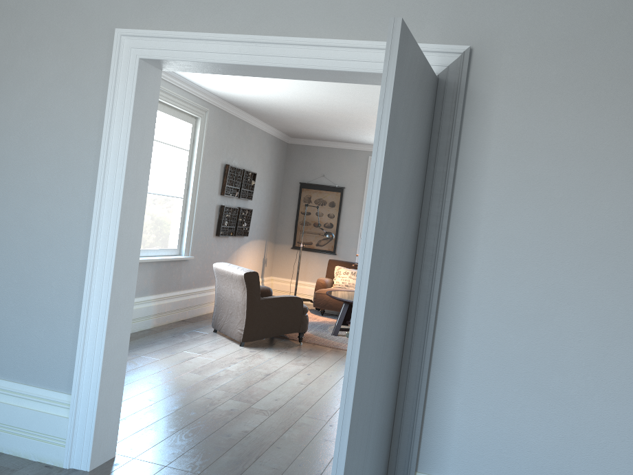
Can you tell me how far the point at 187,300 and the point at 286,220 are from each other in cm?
330

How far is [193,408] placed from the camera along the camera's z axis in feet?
13.8

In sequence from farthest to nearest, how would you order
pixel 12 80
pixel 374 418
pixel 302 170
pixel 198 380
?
1. pixel 302 170
2. pixel 198 380
3. pixel 12 80
4. pixel 374 418

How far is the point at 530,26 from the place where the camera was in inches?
100

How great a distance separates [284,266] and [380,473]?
7.92 meters

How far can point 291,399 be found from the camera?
4.71 meters

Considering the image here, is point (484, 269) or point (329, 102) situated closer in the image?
point (484, 269)

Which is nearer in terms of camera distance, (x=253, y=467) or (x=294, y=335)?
(x=253, y=467)

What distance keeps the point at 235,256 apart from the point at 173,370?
382cm

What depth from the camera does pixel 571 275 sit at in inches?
98.0

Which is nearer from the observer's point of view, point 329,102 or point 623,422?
point 623,422

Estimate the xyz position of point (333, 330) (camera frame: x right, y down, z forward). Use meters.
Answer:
(0.21, 1.15, 7.54)

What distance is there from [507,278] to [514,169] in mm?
459

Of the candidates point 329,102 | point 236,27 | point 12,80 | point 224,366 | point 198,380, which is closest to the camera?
point 236,27

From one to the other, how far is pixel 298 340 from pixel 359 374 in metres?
5.02

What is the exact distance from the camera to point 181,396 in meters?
4.43

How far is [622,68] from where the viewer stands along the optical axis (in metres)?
2.45

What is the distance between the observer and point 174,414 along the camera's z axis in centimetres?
404

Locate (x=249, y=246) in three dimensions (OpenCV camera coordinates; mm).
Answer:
(-1016, 136, 9319)

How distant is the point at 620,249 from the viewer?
2.44m

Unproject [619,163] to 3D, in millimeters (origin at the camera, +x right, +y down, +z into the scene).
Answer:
(1228, -301, 2447)

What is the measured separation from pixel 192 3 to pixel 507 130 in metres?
1.61

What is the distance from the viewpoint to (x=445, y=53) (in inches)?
103
